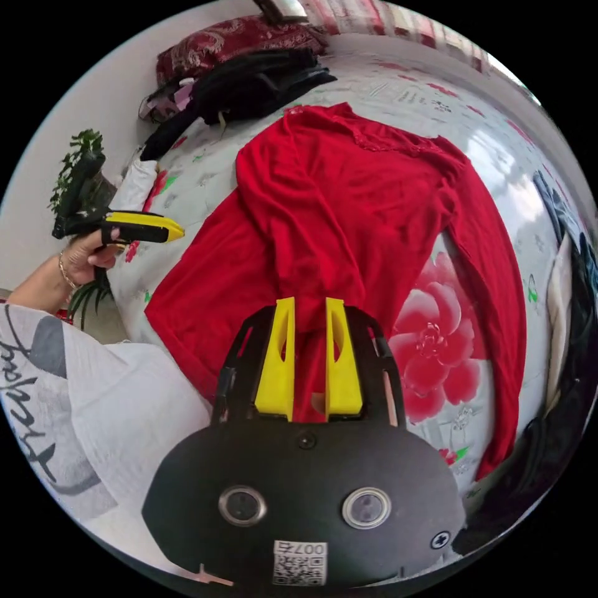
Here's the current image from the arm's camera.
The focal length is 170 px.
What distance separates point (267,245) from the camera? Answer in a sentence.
The depth of point (267,245) is 226 mm.

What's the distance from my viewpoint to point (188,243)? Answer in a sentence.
The camera sees point (188,243) at a depth of 283 mm.

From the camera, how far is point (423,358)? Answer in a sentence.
The distance between the lens and point (423,358) is 169 mm.

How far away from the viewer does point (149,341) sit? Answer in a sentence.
The camera sees point (149,341) at a depth of 273 mm.

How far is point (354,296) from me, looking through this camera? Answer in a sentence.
Point (354,296) lies at roughly 184 mm from the camera.

